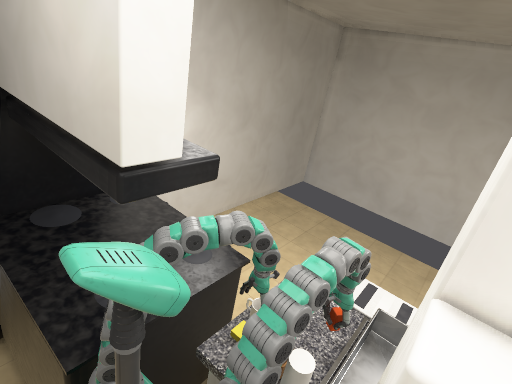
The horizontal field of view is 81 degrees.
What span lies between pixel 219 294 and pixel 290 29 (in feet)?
10.707

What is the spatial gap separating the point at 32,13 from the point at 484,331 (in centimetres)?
144.8

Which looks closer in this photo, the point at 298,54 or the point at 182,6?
the point at 182,6

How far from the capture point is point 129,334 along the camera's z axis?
599 millimetres

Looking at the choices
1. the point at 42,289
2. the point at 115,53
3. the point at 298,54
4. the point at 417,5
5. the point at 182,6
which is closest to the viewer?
the point at 115,53

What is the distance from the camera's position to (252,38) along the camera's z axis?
320.6cm

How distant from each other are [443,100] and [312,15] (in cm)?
205.1

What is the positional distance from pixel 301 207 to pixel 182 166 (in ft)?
11.875

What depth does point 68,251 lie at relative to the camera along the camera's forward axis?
49.2 centimetres

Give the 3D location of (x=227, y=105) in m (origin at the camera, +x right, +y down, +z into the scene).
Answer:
(-0.315, -0.956, 3.316)

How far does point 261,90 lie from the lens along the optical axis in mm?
3659

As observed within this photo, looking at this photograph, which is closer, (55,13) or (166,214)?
(55,13)

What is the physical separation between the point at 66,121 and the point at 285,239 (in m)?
2.962

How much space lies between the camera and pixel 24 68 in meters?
1.185

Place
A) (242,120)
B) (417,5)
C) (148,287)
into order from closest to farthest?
1. (148,287)
2. (417,5)
3. (242,120)

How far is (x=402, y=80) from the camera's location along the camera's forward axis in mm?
4218

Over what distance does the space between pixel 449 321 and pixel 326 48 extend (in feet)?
15.454

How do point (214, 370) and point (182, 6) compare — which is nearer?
point (182, 6)

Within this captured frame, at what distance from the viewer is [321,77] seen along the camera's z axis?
4.631 m

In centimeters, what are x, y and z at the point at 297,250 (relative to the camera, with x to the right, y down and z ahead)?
(48.8, 68.8, 352.6)

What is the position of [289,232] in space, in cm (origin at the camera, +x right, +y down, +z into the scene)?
(43.1, 52.1, 386.1)

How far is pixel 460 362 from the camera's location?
1.014ft

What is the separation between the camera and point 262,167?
4.359 metres
